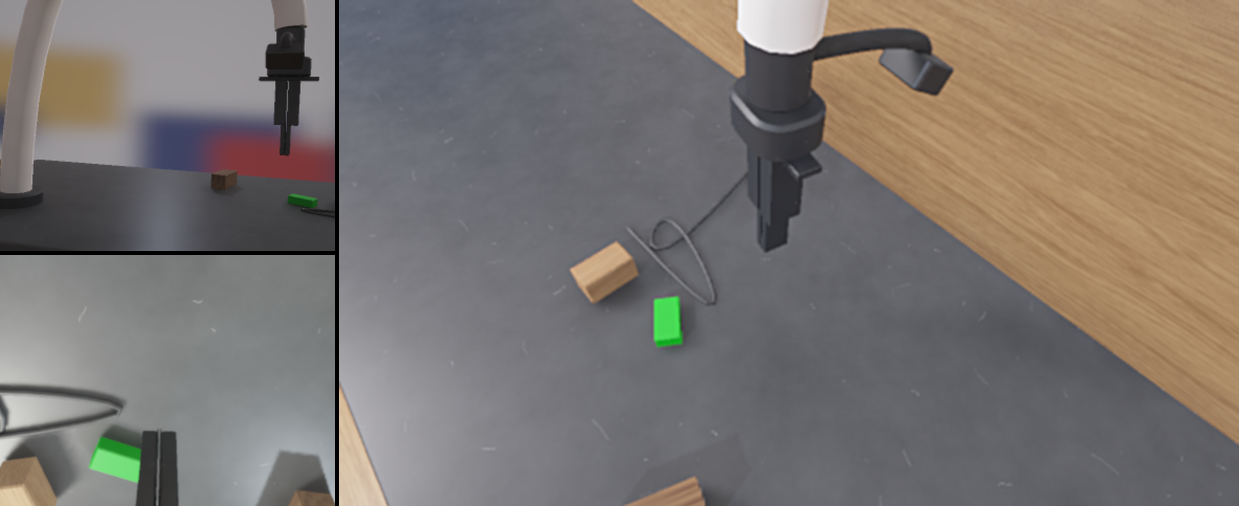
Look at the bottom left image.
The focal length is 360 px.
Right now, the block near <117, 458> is 13 centimetres from the gripper tips.
